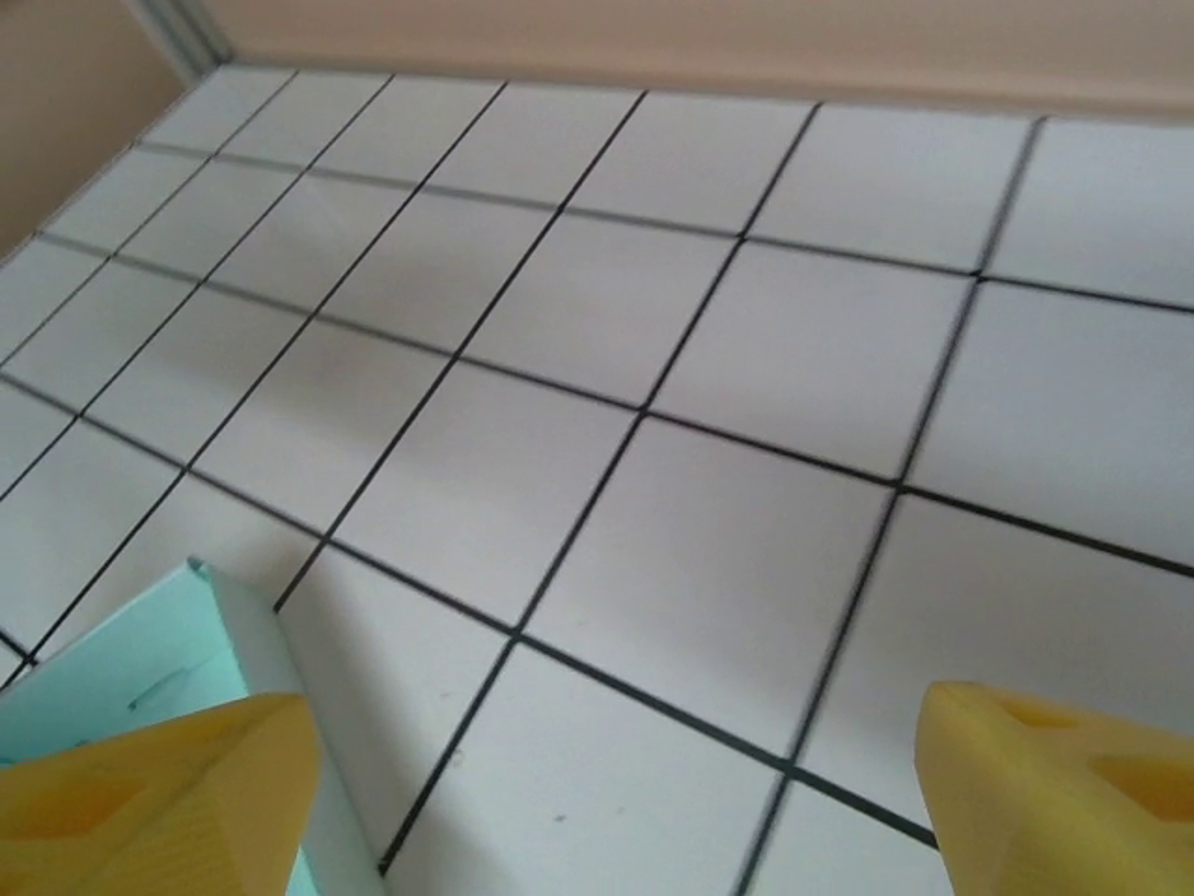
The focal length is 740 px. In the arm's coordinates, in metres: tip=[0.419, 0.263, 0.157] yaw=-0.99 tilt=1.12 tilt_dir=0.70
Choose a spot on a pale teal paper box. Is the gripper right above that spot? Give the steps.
Pale teal paper box: pixel (196, 644)
Spot straight below the gripper: (739, 876)
Gap right in the image ~ -0.193 m
Gap up in the image ~ 0.083 m
Image right, in the arm's axes = (cos(yaw), sin(yaw)) = (cos(-0.99), sin(-0.99)) = (0.549, -0.836)
Image up, in the arm's axes = (-sin(yaw), cos(yaw)) = (0.836, 0.549)
Move = gap right * image right + gap up * image up = -0.193 * (0.549, -0.836) + 0.083 * (0.836, 0.549) = (-0.037, 0.207) m
Goal = tip + move = (0.419, 0.263) + (-0.037, 0.207) = (0.382, 0.470) m
Length of the move = sqrt((-0.037)**2 + 0.207**2) = 0.210 m
Lined up (within 0.02 m)? 0.210 >= 0.02, so no
